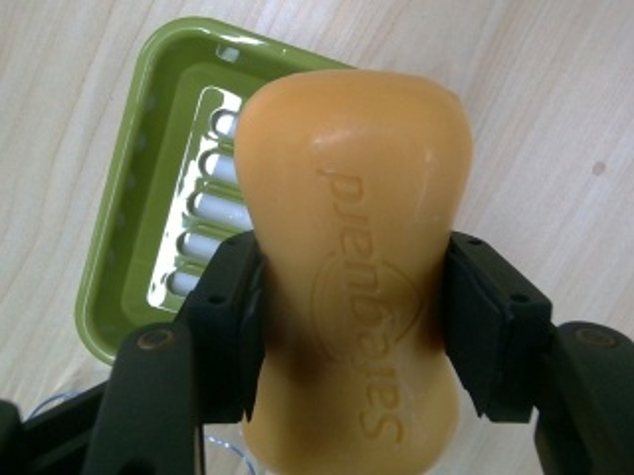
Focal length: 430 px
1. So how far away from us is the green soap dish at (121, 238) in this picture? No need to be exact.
approx. 159 mm
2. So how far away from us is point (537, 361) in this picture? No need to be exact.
approx. 71 mm
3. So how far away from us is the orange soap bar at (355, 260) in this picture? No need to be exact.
approx. 75 mm
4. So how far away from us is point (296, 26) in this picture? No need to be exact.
approx. 181 mm
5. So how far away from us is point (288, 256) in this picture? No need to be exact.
approx. 77 mm
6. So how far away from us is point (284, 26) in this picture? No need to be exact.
approx. 180 mm
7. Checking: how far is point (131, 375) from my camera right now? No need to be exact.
approx. 58 mm
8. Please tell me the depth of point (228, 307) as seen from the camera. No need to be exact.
approx. 66 mm
